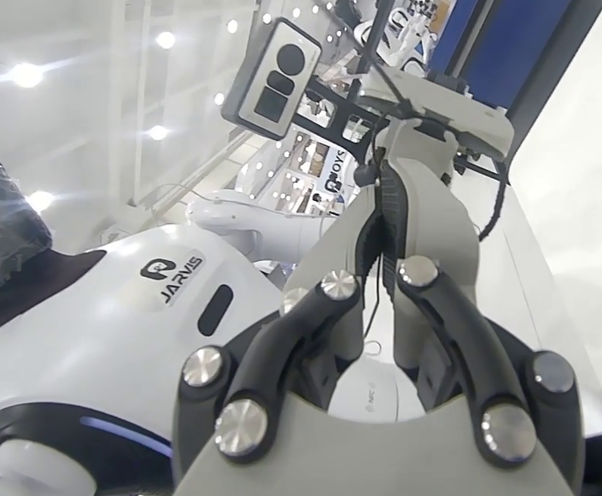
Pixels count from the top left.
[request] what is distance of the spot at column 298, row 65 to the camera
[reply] about 21.6 cm
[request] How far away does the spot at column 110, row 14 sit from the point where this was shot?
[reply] about 368.2 cm
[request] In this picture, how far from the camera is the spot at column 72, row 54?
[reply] about 360.1 cm
